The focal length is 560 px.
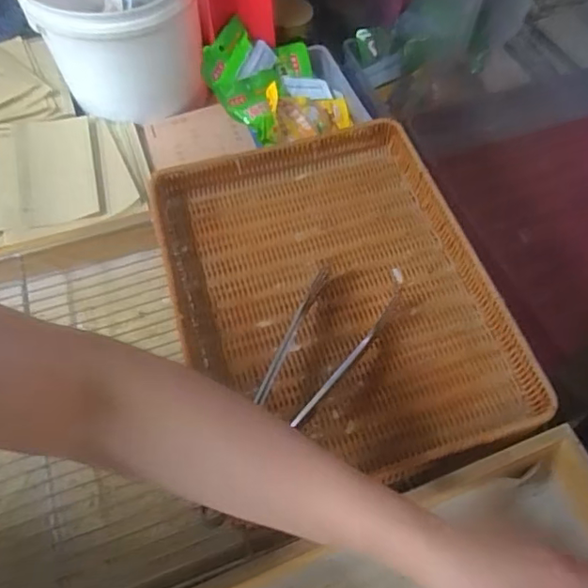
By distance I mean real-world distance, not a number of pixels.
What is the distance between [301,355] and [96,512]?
0.231 meters

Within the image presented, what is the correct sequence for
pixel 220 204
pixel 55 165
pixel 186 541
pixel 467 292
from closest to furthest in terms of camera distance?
1. pixel 186 541
2. pixel 467 292
3. pixel 220 204
4. pixel 55 165

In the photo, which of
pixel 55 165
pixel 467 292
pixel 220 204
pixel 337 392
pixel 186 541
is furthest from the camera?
pixel 55 165

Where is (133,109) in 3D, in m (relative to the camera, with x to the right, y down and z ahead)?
(-0.219, -0.257, 0.816)

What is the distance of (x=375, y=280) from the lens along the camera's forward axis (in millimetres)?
609

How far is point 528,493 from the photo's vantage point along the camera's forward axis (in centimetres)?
52.5

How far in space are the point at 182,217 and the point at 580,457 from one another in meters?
0.496

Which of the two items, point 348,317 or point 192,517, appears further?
point 348,317

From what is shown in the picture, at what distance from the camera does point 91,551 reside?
487 mm

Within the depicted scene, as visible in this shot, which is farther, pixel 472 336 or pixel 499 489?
pixel 472 336

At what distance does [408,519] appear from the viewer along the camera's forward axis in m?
0.323

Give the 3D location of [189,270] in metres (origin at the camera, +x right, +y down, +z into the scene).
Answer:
(-0.113, -0.026, 0.636)

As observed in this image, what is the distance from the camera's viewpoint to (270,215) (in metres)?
0.671

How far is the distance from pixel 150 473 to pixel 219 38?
61.4cm

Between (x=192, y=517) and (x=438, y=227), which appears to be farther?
(x=438, y=227)

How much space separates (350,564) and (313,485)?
223 millimetres

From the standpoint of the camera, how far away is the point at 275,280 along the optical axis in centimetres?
61.9

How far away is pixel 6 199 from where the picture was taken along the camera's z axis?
29.09 inches

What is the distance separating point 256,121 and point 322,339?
12.94 inches

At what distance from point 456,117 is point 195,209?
1.205 feet

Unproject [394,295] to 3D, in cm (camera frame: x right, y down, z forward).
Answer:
(11.0, 0.2, 59.5)

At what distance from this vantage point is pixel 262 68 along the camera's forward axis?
2.615ft

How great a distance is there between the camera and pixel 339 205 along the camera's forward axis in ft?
2.204
